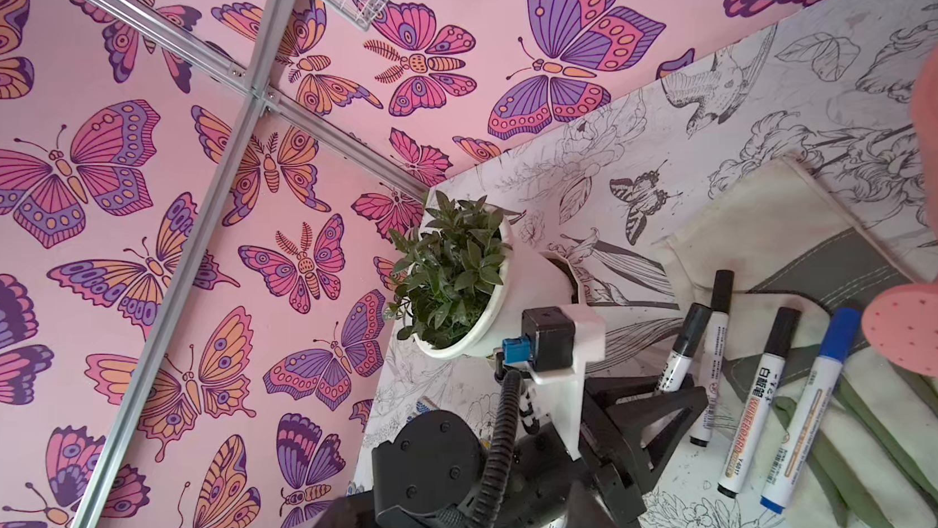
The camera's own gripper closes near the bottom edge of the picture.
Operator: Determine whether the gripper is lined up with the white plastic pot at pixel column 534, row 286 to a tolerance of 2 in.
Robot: No.
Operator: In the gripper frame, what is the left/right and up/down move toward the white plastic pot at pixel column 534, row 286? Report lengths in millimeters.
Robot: 83 mm right, then 78 mm down.
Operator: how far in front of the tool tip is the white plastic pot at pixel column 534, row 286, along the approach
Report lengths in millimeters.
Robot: 299 mm.
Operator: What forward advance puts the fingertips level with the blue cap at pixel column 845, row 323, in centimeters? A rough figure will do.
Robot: 16 cm.
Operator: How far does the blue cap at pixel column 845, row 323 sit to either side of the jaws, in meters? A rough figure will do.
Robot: 0.26 m right.
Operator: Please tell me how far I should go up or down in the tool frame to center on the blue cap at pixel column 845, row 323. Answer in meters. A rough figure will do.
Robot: 0.04 m down.
